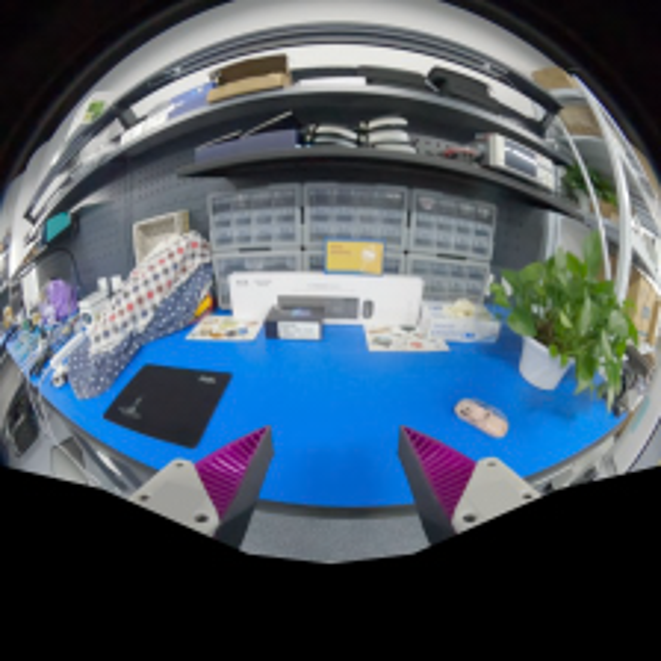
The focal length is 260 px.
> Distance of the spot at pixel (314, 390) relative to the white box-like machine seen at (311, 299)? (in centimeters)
Somewhere around 29.4 centimetres.
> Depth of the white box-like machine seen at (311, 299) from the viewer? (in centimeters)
About 69.7 centimetres from the camera.
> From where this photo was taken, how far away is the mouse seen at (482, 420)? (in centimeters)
Looks like 37.5 centimetres.
